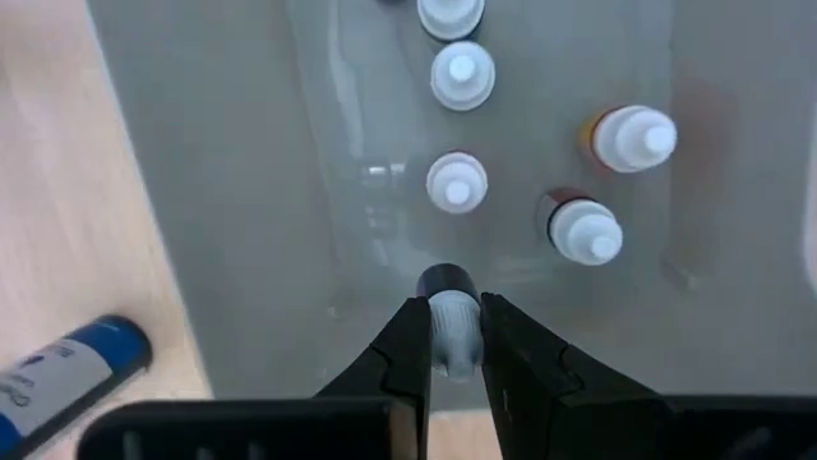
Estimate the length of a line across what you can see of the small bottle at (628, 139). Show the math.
True size ≈ 1.8 cm
Opposite edges: (628, 106), (628, 171)
Apparent size = 171 - 106 = 65 px
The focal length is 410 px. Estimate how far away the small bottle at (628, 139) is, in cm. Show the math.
Distance from the camera = focal length * true size / apparent size = 410 * 1.8 / 65 = 11.4 cm
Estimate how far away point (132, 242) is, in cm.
18.4
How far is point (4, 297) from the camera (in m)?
0.202
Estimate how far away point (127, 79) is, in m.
0.162
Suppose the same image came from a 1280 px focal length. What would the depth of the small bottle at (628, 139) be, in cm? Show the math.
Distance from the camera = focal length * true size / apparent size = 1280 * 1.8 / 65 = 35.4 cm
